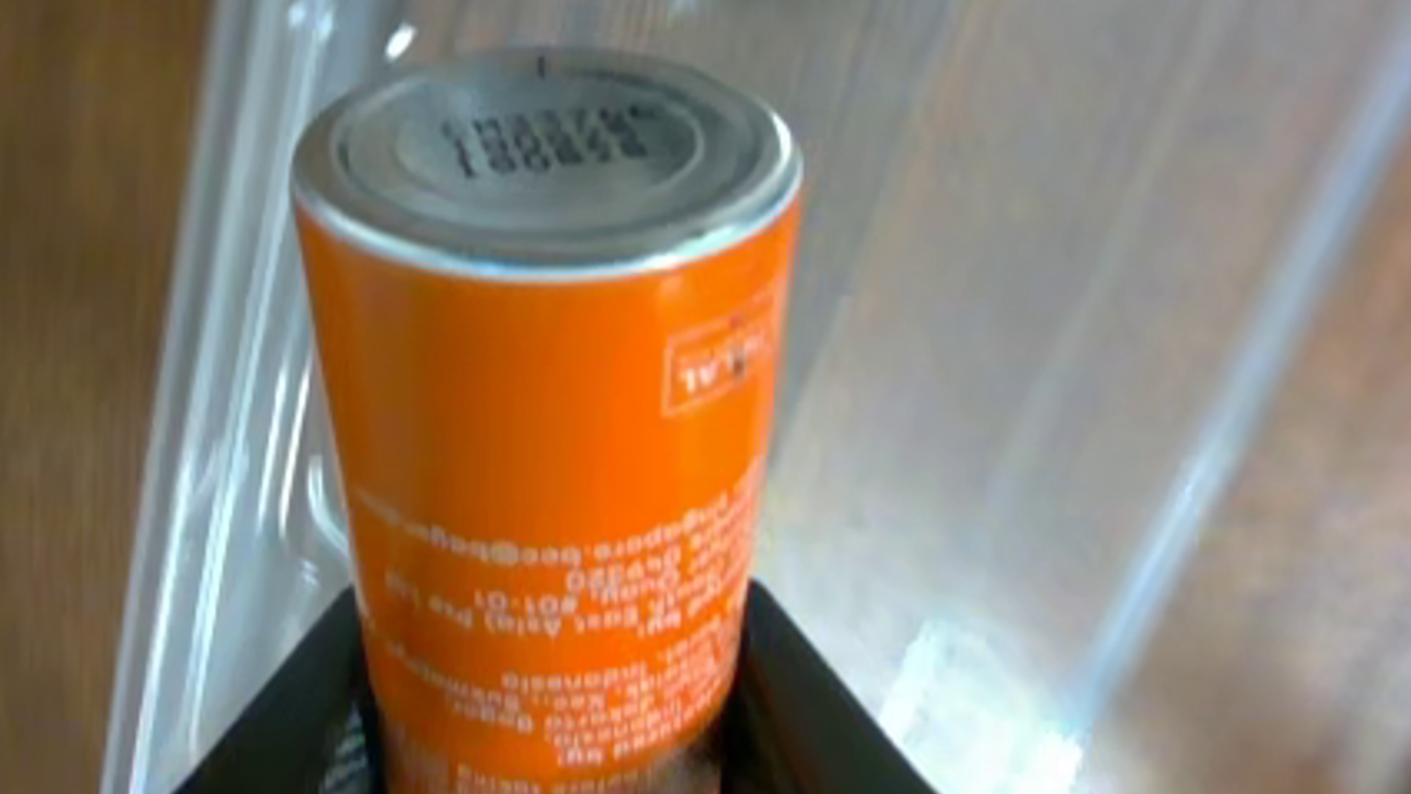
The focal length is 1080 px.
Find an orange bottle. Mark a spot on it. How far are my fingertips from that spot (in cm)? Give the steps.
Where the fingertips would meet: pixel (556, 640), depth ≈ 9.5 cm
Orange bottle: pixel (542, 191), depth ≈ 5.9 cm
Forward = object depth - fingertip depth = 5.9 - 9.5 = -3.6 cm
Right of the fingertips ≈ 0.0 cm
Down from the fingertips ≈ -3.7 cm
Total distance = √(forward² + right² + down²) = √((-3.6)² + 0.0² + (-3.7)²) = 5.2 cm
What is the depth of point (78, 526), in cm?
24.3
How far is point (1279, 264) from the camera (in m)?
0.24
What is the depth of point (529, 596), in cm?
6.2
